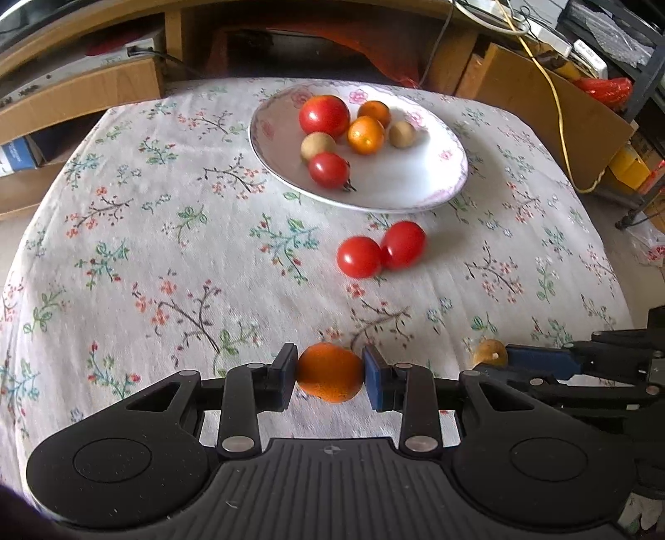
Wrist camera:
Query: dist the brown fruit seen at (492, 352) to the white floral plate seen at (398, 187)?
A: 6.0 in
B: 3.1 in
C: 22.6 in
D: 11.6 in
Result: A
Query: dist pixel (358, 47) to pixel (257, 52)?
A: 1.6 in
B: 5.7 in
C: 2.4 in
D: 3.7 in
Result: B
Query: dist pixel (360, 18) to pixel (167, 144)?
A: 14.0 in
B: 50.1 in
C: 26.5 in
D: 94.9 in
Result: A
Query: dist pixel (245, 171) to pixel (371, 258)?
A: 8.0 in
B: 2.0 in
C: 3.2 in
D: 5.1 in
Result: D
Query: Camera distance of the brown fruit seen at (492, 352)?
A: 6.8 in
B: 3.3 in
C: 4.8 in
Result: A
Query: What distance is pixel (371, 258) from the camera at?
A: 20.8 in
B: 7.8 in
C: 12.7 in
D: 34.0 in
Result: B
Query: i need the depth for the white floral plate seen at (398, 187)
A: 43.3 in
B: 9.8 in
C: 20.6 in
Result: B
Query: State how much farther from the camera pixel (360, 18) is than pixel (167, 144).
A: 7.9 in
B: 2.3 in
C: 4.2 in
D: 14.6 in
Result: C
